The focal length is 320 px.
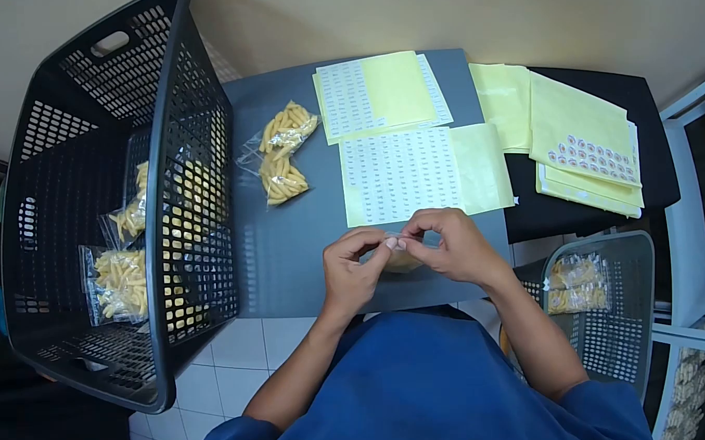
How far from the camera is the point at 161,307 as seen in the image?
249 millimetres

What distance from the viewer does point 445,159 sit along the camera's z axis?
1.798 feet

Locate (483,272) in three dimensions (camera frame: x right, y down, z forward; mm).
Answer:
(149, 61, 341)

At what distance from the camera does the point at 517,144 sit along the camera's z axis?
60.2 cm

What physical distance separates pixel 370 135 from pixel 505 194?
0.902ft

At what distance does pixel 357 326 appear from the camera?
1.550 ft

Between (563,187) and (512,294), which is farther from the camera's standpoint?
(563,187)

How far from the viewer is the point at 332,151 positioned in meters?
0.57

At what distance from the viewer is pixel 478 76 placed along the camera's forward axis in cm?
62.2

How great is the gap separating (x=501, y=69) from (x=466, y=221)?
1.570 feet

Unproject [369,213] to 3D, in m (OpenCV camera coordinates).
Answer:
(0.029, -0.011, 0.553)

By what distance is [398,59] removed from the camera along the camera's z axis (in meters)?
0.58

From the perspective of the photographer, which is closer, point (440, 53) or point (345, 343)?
point (345, 343)

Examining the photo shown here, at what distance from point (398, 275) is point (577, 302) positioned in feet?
2.46

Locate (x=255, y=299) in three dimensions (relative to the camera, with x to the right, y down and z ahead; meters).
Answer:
(-0.174, 0.146, 0.547)

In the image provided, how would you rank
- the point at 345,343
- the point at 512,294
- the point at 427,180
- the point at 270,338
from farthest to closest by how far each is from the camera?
1. the point at 270,338
2. the point at 427,180
3. the point at 345,343
4. the point at 512,294

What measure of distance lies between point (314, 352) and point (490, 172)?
42.2cm

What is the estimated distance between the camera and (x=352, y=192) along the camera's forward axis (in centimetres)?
56.1

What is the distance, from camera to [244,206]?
0.57 metres

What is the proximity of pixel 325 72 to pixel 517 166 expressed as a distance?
1.449ft

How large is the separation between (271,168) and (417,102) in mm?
296

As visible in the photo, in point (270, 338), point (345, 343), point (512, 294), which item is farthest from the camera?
point (270, 338)
